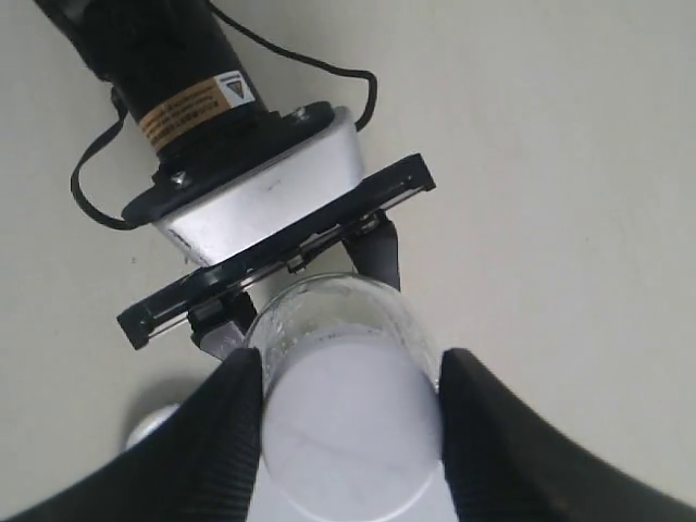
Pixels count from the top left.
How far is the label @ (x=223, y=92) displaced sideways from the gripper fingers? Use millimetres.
Left: 53 millimetres
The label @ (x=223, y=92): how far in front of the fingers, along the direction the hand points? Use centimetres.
13.9 centimetres
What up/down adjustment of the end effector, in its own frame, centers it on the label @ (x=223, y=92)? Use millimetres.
Up: 52 millimetres
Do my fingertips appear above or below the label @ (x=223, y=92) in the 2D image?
Below
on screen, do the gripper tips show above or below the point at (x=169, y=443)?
Above
